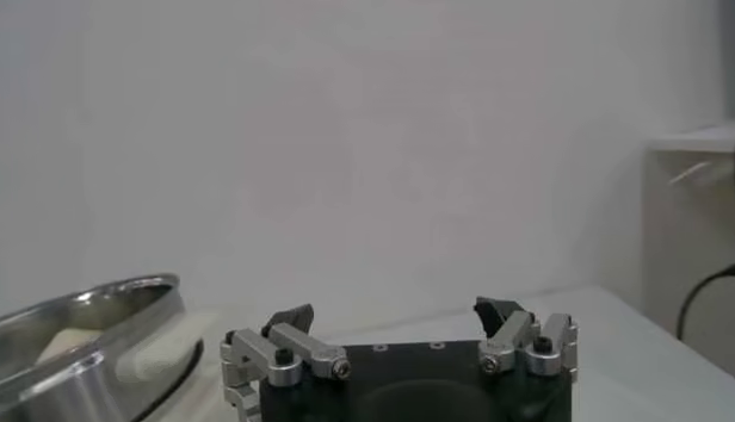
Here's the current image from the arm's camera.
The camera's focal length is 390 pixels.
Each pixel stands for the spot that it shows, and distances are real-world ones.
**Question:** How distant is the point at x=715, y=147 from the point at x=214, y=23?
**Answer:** about 0.717 metres

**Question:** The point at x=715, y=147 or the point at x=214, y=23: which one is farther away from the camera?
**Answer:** the point at x=214, y=23

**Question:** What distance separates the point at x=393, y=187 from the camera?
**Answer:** about 0.645 metres

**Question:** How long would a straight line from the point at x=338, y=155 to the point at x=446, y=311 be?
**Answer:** about 0.328 metres

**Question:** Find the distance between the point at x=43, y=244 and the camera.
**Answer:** about 0.683 metres

